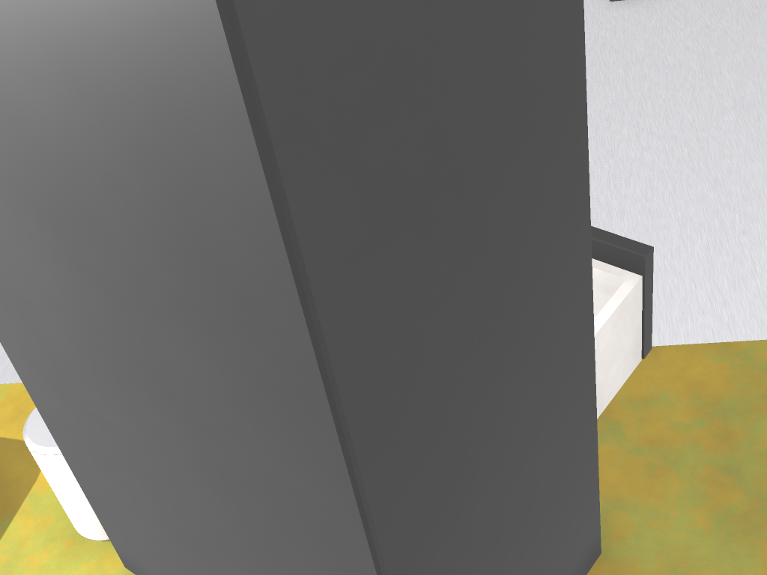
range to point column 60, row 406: 72 centimeters
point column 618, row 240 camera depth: 75 centimeters
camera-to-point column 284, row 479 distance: 56 centimeters
